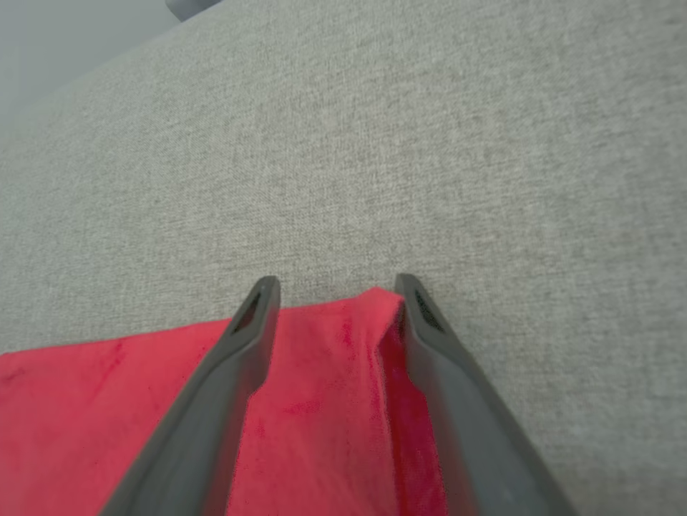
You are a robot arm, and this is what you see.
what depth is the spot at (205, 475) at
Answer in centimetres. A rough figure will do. It's about 6 cm away.
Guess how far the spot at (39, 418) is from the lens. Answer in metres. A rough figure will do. Close to 0.15 m.
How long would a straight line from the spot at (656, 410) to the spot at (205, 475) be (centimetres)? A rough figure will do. Close to 10 cm.
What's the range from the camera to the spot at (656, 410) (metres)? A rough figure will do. Close to 0.08 m.
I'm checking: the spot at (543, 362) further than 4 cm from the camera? yes
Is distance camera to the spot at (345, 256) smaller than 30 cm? yes
